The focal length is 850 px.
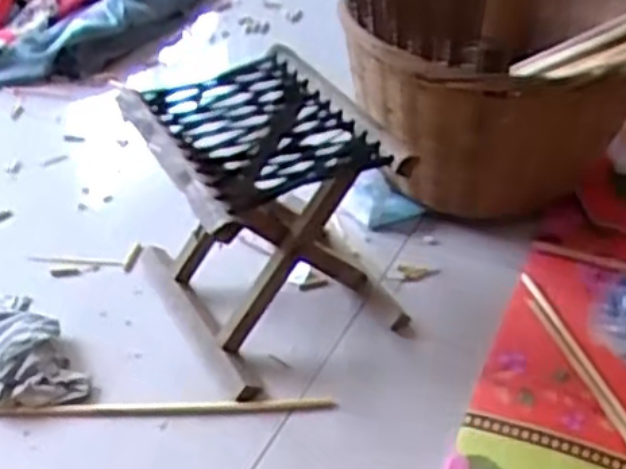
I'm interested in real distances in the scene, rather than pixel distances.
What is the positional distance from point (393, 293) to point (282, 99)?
0.274 m

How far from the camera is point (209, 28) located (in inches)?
58.83

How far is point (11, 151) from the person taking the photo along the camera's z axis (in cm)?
124.1

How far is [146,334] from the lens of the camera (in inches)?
38.28

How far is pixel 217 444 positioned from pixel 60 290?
288 millimetres

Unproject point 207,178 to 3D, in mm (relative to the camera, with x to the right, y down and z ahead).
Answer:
(-100, -53, 805)

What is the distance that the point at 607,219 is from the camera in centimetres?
112.4

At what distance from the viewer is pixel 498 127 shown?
3.230 ft

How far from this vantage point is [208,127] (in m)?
0.897

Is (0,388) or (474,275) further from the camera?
(474,275)

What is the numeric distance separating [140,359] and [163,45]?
685mm

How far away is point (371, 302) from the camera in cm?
99.5

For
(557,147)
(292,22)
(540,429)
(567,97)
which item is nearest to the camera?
(540,429)

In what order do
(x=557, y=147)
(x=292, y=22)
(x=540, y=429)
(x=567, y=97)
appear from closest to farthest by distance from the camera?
1. (x=540, y=429)
2. (x=567, y=97)
3. (x=557, y=147)
4. (x=292, y=22)

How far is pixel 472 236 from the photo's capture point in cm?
109.1

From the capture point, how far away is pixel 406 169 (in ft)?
2.738

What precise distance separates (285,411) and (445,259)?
29.6cm

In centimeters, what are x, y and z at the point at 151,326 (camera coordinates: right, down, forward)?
(-18.5, 10.6, 97.9)

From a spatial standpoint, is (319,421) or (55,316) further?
(55,316)

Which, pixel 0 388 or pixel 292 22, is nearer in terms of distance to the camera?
pixel 0 388

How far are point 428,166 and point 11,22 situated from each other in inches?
29.05

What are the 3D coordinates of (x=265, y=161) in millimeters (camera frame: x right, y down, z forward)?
(-48, -73, 851)

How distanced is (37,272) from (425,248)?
0.486 m
